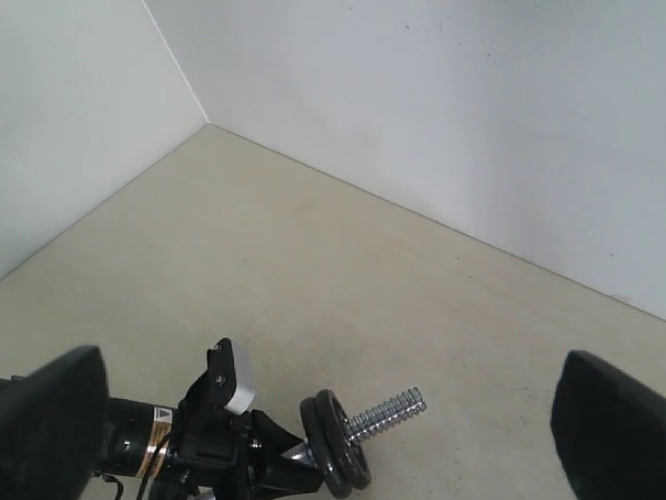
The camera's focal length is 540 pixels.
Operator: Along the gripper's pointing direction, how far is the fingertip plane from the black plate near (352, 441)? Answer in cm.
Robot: 27.9cm
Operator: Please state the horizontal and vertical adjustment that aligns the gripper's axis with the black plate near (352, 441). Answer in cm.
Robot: right by 1.7cm, then down by 25.5cm
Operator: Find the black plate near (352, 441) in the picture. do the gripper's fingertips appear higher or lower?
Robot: higher
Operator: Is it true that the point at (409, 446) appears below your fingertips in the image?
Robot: yes
